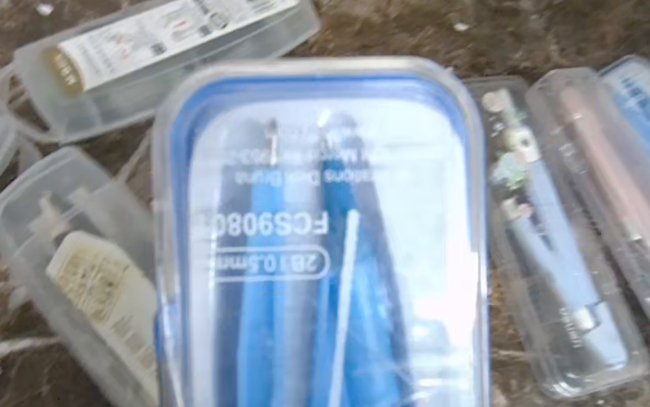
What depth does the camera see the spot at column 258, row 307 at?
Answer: The spot at column 258, row 307 is at a depth of 8.0 centimeters.
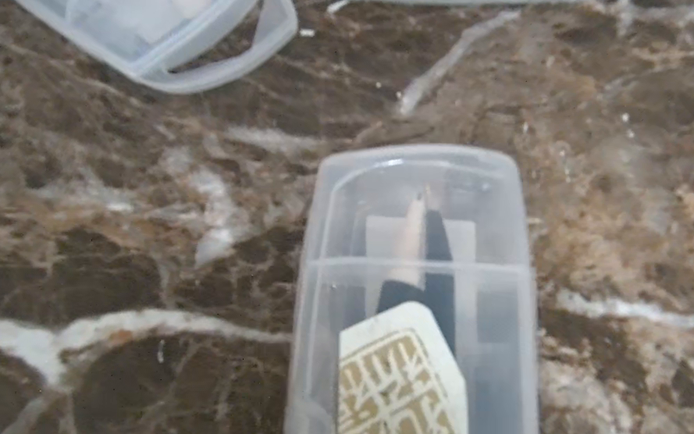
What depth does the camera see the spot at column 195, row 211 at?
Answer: The spot at column 195, row 211 is at a depth of 11.9 centimeters.
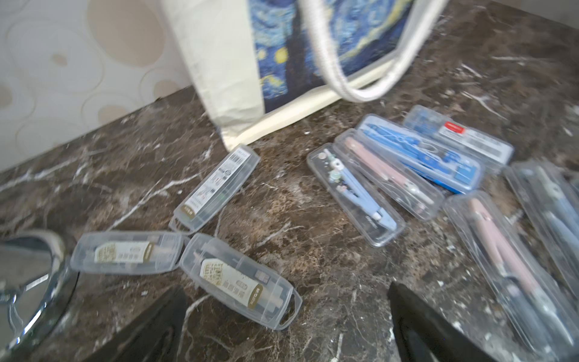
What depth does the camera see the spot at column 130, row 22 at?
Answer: The spot at column 130, row 22 is at a depth of 33.7 centimeters.
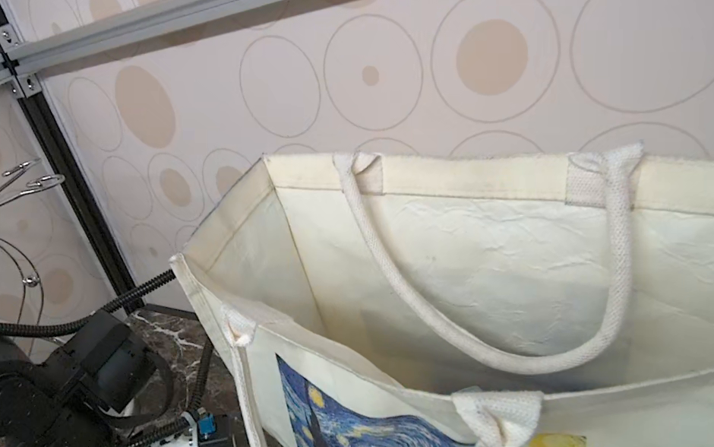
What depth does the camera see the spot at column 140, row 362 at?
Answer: The spot at column 140, row 362 is at a depth of 40.3 centimeters.
